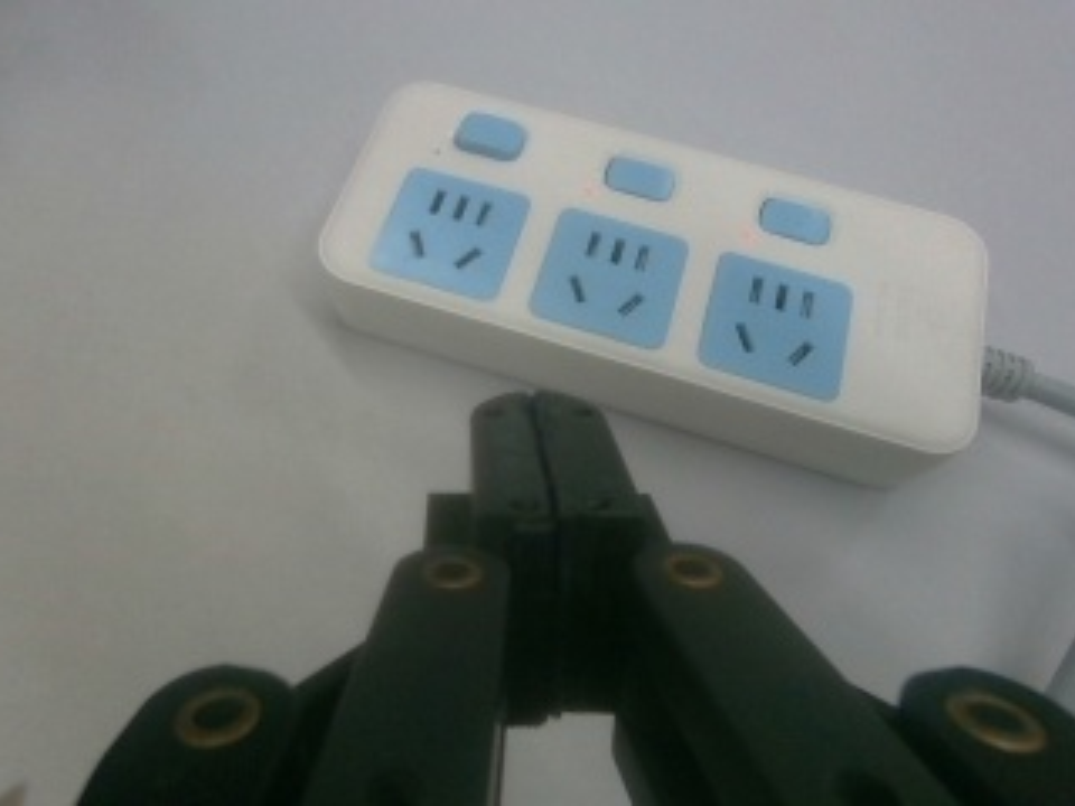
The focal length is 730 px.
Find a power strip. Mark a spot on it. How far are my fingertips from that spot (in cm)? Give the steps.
Where the fingertips would meet: pixel (523, 445), depth ≈ 11.2 cm
Power strip: pixel (656, 317), depth ≈ 17.9 cm
Ahead = object depth − fingertip depth = 17.9 − 11.2 = 6.7 cm
Right of the fingertips ≈ 3.8 cm
Down from the fingertips ≈ -2.7 cm
Straight-line distance = √(ahead² + right² + down²) = √(6.7² + 3.8² + (-2.7)²) = 8.2 cm
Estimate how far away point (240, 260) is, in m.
0.219
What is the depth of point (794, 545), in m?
0.188
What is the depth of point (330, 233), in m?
0.188
